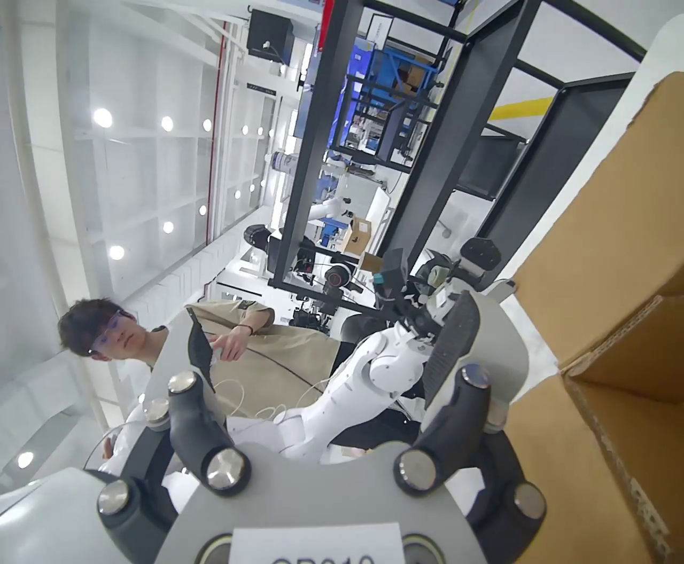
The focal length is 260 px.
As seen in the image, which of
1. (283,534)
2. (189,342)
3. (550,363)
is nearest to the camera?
(283,534)

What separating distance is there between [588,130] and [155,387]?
3.278ft

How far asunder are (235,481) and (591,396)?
10.60 inches

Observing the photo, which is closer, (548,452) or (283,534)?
(283,534)

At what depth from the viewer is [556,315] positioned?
222 mm

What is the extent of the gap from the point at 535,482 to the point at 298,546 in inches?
9.36

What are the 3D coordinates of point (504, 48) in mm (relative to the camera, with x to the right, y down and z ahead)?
(319, -461, 448)

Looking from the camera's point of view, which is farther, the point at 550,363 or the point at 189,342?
the point at 550,363

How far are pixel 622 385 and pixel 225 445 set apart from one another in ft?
1.035

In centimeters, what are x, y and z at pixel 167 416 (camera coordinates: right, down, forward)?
(-5.1, 3.9, 7.7)

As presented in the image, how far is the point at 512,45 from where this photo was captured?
1.413 feet

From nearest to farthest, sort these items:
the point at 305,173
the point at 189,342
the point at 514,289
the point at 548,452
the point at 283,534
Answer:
the point at 283,534 → the point at 189,342 → the point at 548,452 → the point at 514,289 → the point at 305,173

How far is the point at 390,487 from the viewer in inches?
2.32

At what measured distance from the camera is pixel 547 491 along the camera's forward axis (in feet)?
0.600

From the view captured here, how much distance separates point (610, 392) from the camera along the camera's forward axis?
0.675 feet

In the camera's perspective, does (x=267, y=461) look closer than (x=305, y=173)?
Yes

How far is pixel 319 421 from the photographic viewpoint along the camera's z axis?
52.0 centimetres

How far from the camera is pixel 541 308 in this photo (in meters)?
0.238

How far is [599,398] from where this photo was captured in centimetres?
19.7

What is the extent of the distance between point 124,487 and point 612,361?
11.75 inches

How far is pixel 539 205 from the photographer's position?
71.2 cm

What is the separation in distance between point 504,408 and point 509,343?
0.019 m

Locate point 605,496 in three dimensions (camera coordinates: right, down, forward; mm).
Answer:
(169, 130, 147)
